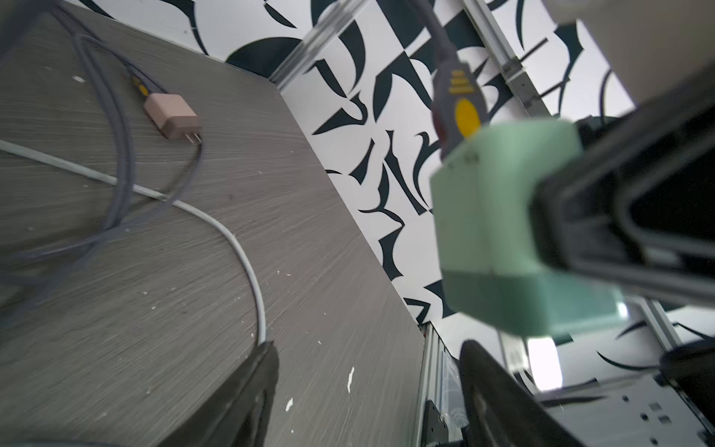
Sideways adjustment for the pink charger cube at (172, 116) in centimeters? -> Probably 22.7cm to the left.
How much does the wrist need to advance for the fingertips to be even with the pink charger cube at (172, 116) in centimeters? -> 25.1cm in the pointing direction.
how much up/down does the arm need to go, in the gripper's own frame, to face the pink charger cube at (172, 116) straight on
Measure in centimeters. -> Jog 5.2cm up.
